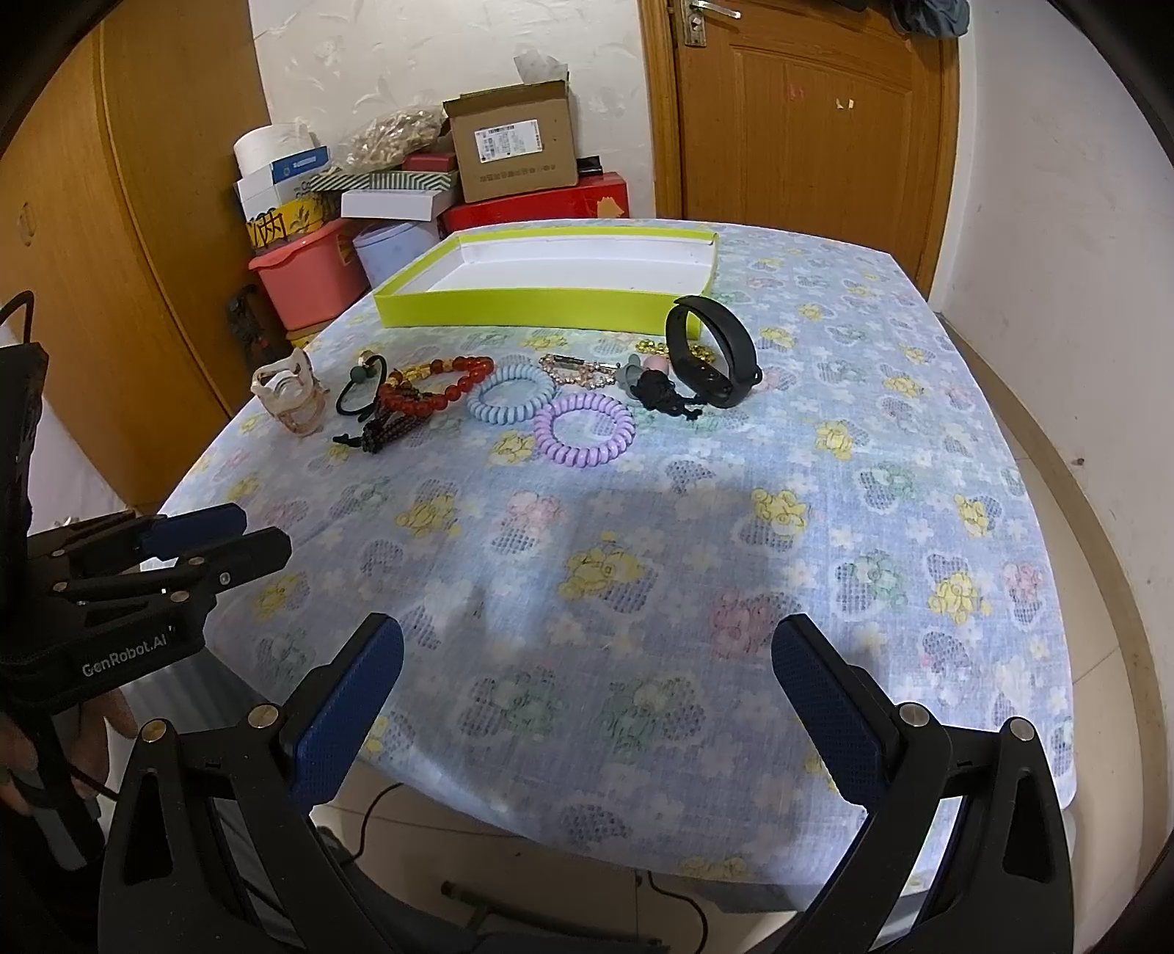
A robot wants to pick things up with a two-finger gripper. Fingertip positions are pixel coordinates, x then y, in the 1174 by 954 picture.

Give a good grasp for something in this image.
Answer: [[649, 335], [772, 385]]

